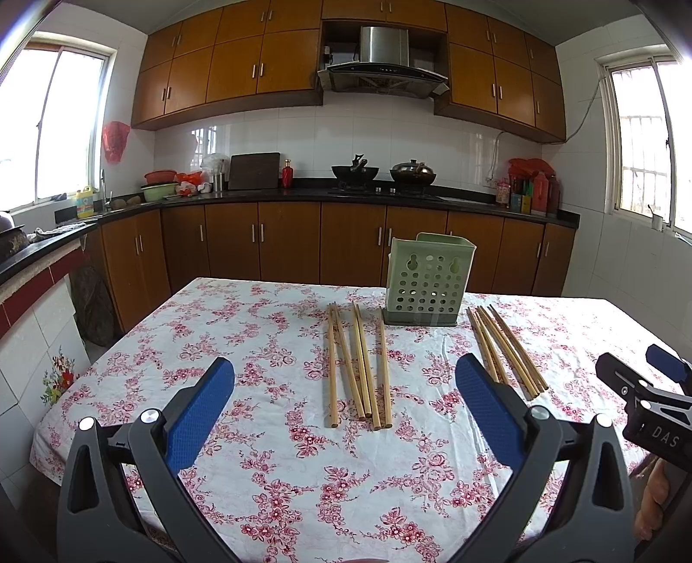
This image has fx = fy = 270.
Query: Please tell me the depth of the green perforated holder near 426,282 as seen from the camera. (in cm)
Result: Approximately 39.9 centimeters.
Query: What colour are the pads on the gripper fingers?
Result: The pads on the gripper fingers are blue.
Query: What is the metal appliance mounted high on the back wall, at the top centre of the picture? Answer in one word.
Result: Hood
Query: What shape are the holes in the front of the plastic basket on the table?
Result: Most of the holes are small and round.
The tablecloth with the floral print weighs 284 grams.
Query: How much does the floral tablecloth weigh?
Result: 284 grams
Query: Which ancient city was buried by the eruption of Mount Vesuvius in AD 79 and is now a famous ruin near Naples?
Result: The city was Pompeii.
